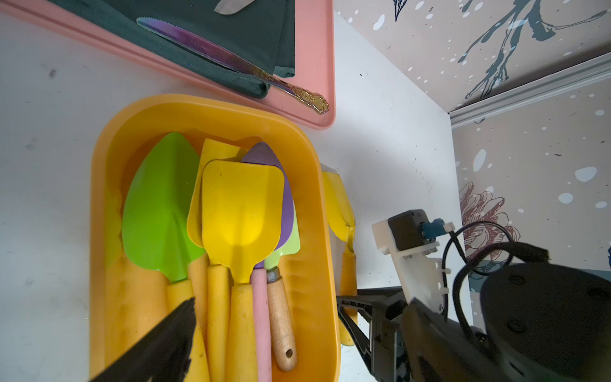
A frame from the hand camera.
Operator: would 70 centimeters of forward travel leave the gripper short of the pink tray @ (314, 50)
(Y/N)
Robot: N
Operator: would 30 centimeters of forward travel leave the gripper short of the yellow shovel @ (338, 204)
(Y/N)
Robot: N
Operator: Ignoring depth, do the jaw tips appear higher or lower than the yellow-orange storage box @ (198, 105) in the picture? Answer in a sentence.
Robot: The jaw tips are lower in the picture.
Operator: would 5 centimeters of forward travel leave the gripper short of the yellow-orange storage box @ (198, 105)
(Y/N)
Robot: Y
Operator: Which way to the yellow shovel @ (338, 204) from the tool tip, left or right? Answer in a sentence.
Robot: Relative to my fingers, the yellow shovel @ (338, 204) is on my right.
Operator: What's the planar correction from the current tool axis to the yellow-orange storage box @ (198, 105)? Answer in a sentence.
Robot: To center the yellow-orange storage box @ (198, 105) on the tool axis, the gripper moves 71 millimeters left and 68 millimeters up.
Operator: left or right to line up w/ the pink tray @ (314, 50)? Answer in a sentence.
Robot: The side of the gripper that the pink tray @ (314, 50) is on is the right.
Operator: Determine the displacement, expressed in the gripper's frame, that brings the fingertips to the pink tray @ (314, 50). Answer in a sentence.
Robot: In the end effector's own frame, reaching the pink tray @ (314, 50) takes a move of 19 millimeters right, 114 millimeters up and 306 millimeters forward.
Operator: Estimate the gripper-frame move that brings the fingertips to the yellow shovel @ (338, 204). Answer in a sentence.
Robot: The TCP reaches the yellow shovel @ (338, 204) after a tool-frame translation of 47 millimeters right, 56 millimeters down and 175 millimeters forward.
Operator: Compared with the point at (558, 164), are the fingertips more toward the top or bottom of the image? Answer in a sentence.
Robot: The fingertips are closer to the bottom edge than the point at (558, 164).
